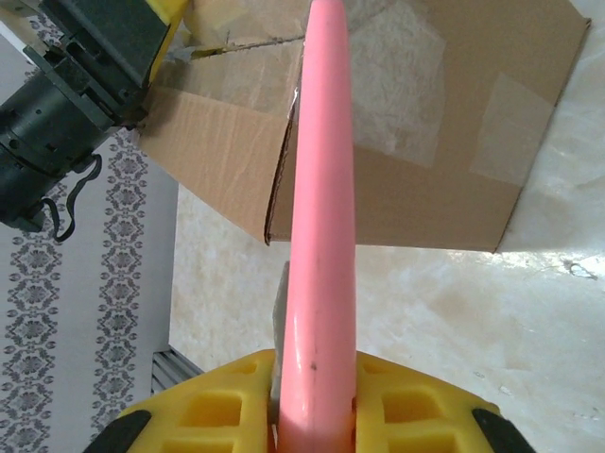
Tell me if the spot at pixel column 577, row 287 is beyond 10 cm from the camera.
Yes

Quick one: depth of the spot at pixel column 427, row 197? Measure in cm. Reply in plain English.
The spot at pixel column 427, row 197 sits 17 cm from the camera.

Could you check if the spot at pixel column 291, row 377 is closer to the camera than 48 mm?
No

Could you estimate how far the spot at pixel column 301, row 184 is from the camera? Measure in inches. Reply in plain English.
The distance from the camera to the spot at pixel column 301, row 184 is 3 in.

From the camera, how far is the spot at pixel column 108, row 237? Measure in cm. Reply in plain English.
The spot at pixel column 108, row 237 has a depth from the camera of 69 cm.

